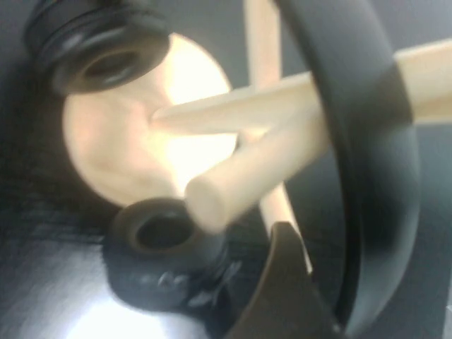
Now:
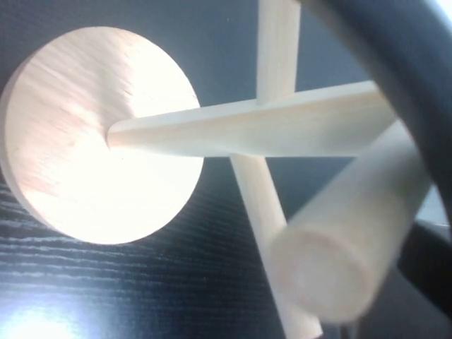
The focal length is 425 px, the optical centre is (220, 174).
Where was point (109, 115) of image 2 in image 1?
[151, 105]
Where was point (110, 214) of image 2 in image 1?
[155, 187]
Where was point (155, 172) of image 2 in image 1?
[193, 152]
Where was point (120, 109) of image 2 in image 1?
[160, 99]
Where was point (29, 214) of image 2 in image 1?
[90, 187]
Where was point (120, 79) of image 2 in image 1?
[159, 74]
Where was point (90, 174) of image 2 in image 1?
[137, 154]
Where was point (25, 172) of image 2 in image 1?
[86, 152]
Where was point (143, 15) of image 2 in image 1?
[179, 19]
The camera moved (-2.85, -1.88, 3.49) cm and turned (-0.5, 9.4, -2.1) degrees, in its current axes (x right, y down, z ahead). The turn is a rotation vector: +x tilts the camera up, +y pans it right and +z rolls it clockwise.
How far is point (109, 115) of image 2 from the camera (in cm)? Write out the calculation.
Match in image 1: (151, 105)
Lens distortion: small
Without the rotation = (151, 105) rotated by (0.5, -9.4, 2.1) degrees = (79, 94)
Shift in x = 79 - 109 = -30 px
Pixels from centre = 79 - 220 = -141 px
Depth = (focal length * move right - pixels from centre * move ahead) / shift = (425 * (-2.85) - (-141) * 3.49) / (-30) = (-1211.25 - (-492.09)) / (-30) = -719.16 / (-30) = 24.0 cm
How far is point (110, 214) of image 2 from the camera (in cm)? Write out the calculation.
Match in image 1: (155, 187)
Lens distortion: small
Without the rotation = (155, 187) rotated by (0.5, -9.4, 2.1) degrees = (81, 180)
Shift in y = 180 - 214 = -34 px
Pixels from centre = 180 - 174 = 6 px
Depth = (focal length * move down - pixels from centre * move ahead) / shift = (425 * (-1.88) - 6 * 3.49) / (-34) = (-799 - 20.94) / (-34) = -819.94 / (-34) = 24.1 cm
